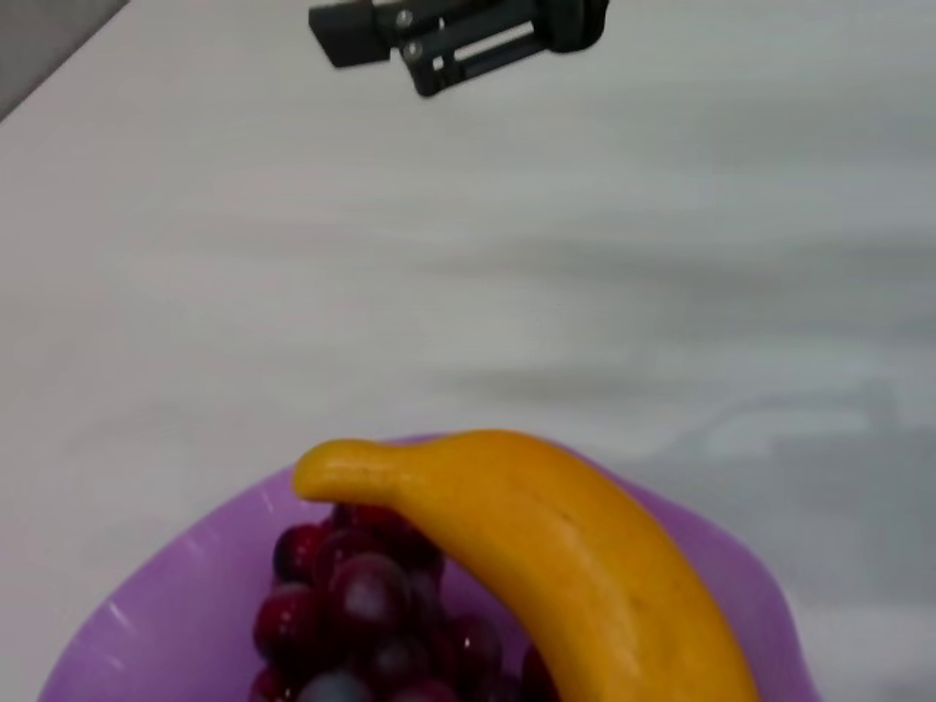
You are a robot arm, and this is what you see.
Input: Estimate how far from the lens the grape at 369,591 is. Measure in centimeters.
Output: Roughly 20.2 centimeters.
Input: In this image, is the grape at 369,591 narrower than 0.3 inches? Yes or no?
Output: no
